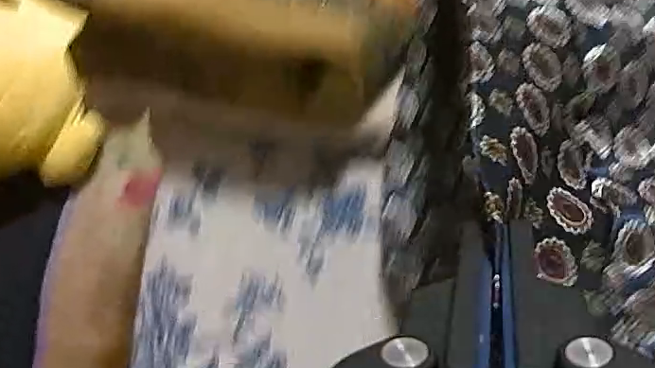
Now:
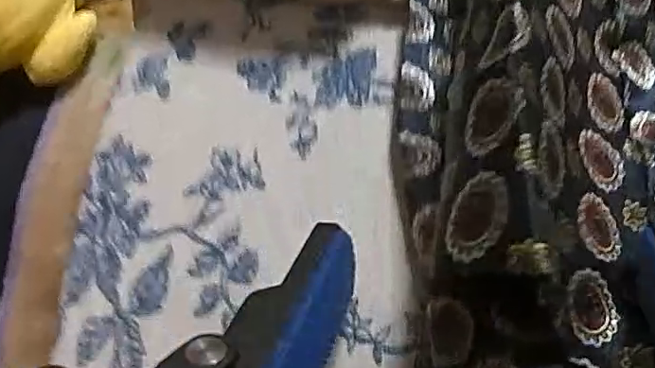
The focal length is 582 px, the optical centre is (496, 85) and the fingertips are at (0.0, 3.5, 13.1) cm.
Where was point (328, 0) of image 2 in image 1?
[322, 147]
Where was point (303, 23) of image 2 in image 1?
[303, 163]
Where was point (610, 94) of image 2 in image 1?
[571, 201]
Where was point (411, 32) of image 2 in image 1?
[391, 174]
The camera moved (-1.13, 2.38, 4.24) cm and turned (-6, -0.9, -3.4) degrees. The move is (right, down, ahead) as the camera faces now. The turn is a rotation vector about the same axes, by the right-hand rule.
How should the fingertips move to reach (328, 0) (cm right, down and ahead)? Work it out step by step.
Match in image 1: (322, 147)
Lens distortion: small
Without the rotation = (322, 147) rotated by (6, 0.9, 3.4) degrees = (331, 76)
Parallax in y = 76 − 0 = 76 px
Pixels from centre = 76 − 85 = -9 px
Depth = (focal length × move down − pixels from centre × move ahead) / parallax = (582 × 2.38 − (-9) × 4.24) / 76 = (1385.16 − (-38.16)) / 76 = 1423.32 / 76 = 18.7 cm
Right of the camera ≈ -5.6 cm
Down from the camera ≈ -2.9 cm
From the fingertips = (right, down, depth) − fingertips = (-5.6, -2.9, 18.7) − (0.0, 3.5, 13.1) = (-5.6, -6.4, 5.6) cm
Between the fingers? no
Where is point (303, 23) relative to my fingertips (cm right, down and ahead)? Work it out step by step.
Match in image 1: (303, 163)
Lens distortion: too large to triangulate
Estimated depth ≈ 17.8 cm
Right of the camera ≈ -6.2 cm
Down from the camera ≈ -2.0 cm
From the fingertips = (right, down, depth) − fingertips = (-6.2, -2.0, 17.8) − (0.0, 3.5, 13.1) = (-6.2, -5.5, 4.7) cm
Between the fingers? no
